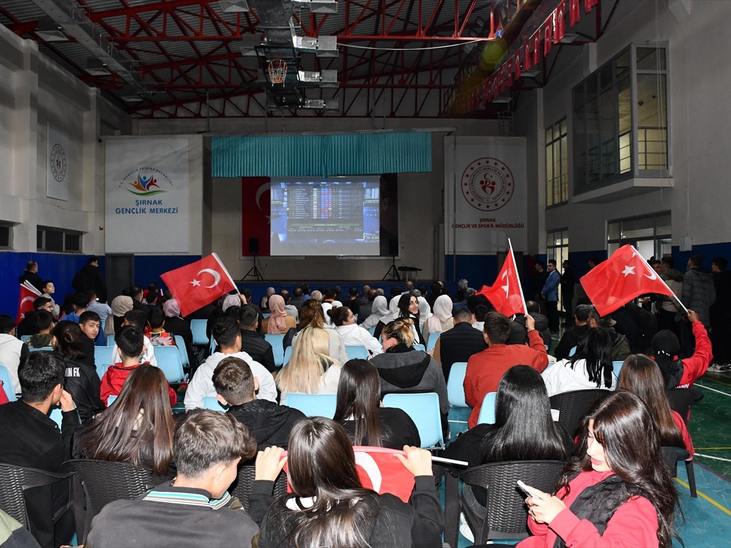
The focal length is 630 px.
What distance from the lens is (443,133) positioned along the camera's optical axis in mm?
18913

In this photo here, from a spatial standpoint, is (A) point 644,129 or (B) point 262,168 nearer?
(A) point 644,129

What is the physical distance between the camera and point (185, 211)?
16347mm

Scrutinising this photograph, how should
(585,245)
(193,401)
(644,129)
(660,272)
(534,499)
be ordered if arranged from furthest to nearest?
(585,245) → (644,129) → (660,272) → (193,401) → (534,499)

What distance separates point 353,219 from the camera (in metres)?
17.7

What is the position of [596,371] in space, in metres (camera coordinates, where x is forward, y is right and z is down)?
(3.84, 1.41, 0.59)

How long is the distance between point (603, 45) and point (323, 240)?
860 centimetres

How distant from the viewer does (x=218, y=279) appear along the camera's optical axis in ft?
22.0

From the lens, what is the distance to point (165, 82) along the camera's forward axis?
53.8 feet

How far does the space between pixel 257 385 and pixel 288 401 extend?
28cm

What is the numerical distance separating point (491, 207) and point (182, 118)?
9.35 meters

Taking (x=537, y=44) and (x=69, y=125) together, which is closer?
(x=537, y=44)

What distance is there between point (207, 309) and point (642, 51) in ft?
28.1

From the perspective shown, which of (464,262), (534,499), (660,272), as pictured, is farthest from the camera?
(464,262)

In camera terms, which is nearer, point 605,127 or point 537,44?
point 537,44

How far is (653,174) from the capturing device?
35.5 feet

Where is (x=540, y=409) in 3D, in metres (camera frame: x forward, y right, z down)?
(2.47, 0.69, 0.53)

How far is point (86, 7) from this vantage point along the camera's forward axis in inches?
423

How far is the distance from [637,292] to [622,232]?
8592 mm

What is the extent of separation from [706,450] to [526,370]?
3.22 meters

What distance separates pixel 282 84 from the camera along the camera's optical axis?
12.3m

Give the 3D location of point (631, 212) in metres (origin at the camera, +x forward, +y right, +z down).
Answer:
(12.31, 5.19, -1.20)

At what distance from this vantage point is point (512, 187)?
55.9ft
